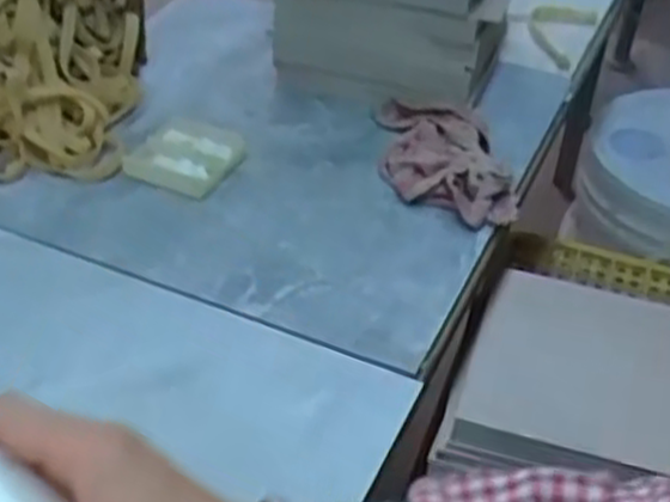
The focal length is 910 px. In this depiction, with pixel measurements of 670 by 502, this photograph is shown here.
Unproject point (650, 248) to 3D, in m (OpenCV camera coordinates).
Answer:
(0.452, -0.004, 1.294)

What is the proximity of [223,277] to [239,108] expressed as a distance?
0.691 feet

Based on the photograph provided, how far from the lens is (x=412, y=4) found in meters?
0.72

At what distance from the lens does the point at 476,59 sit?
0.73 meters

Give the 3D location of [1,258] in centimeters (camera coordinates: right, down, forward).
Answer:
(-22.4, 0.5, 62.6)

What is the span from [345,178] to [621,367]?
34.0 centimetres

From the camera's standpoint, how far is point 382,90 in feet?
2.53

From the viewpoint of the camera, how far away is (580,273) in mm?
1262

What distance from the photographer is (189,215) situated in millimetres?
662

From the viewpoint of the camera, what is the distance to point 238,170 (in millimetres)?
708

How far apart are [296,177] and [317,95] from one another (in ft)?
0.36

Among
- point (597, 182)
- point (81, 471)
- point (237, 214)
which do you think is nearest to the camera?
point (81, 471)

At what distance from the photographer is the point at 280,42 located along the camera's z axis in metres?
0.78

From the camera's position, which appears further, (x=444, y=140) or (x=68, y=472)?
(x=444, y=140)

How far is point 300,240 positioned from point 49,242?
0.17 m

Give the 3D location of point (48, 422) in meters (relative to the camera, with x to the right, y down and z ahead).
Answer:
(-0.108, 0.064, 0.348)

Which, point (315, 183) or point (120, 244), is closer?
point (120, 244)

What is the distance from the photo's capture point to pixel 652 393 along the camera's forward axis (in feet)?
2.81

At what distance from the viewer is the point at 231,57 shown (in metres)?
0.81

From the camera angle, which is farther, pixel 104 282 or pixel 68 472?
pixel 104 282

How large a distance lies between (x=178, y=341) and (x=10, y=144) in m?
0.23

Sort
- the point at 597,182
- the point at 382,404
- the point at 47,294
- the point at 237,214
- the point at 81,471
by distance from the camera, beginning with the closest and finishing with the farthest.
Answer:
the point at 81,471 → the point at 382,404 → the point at 47,294 → the point at 237,214 → the point at 597,182

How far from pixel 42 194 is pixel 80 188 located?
27 millimetres
